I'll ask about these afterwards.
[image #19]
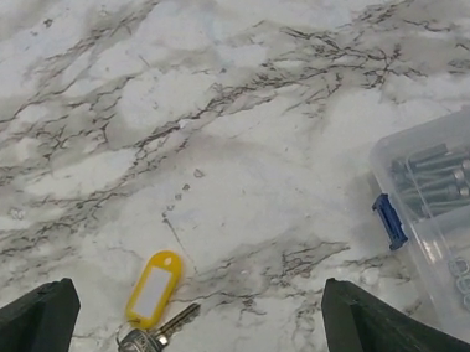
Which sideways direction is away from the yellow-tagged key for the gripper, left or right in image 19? Right
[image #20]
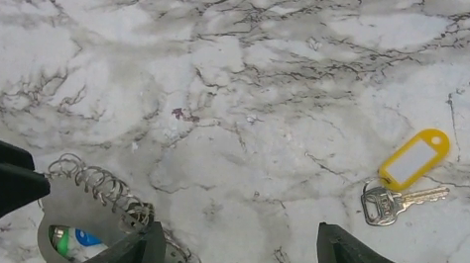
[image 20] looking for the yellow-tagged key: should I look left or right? Right
